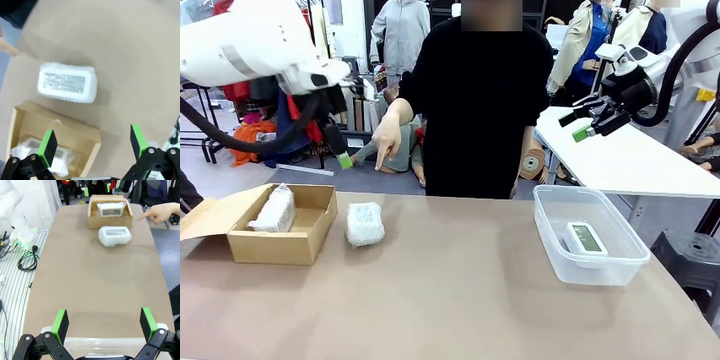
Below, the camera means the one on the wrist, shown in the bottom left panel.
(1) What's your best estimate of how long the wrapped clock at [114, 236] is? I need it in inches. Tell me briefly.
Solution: Best guess, 6.3in.
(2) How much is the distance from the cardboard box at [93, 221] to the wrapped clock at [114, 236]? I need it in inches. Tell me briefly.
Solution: Somewhere around 6.6in.
